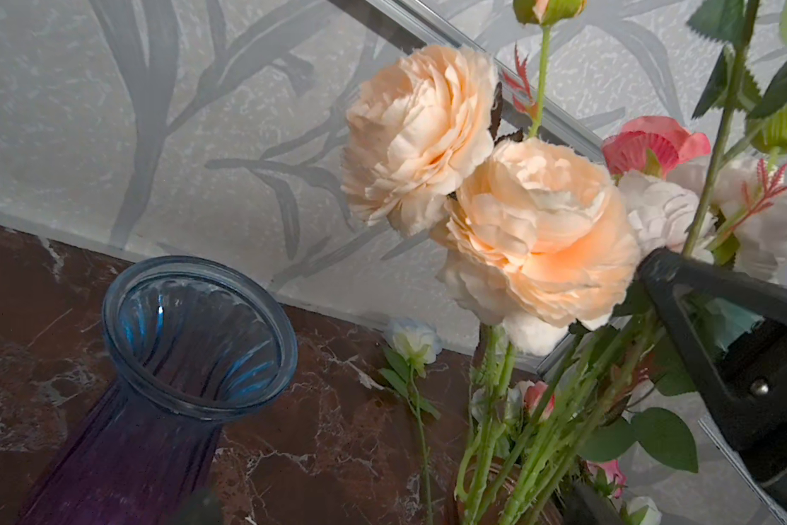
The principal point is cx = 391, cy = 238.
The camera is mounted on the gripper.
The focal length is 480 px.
With axes x right, y forward, z up, give the vector in centimetres that goes from the camera to the purple vase.
(-11.7, 28.8, -5.2)
